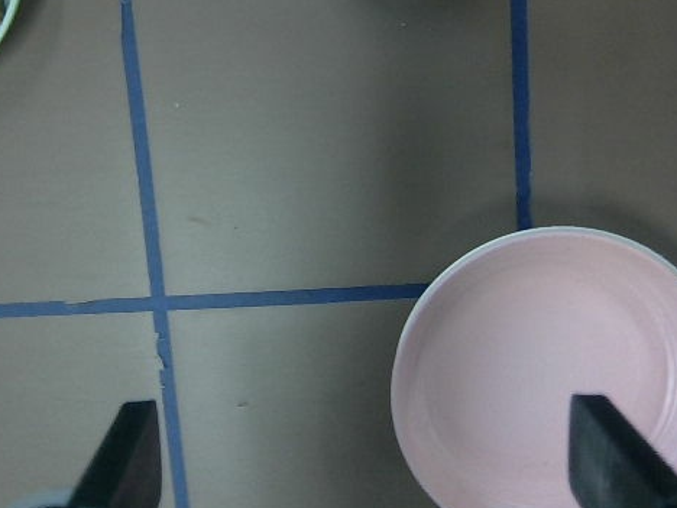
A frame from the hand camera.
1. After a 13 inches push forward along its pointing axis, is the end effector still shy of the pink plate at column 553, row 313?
No
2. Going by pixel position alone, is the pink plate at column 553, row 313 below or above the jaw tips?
Above
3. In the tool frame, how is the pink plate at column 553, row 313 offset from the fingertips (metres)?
Right 0.140 metres, down 0.061 metres, forward 0.258 metres
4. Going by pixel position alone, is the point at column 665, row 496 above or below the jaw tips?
Below
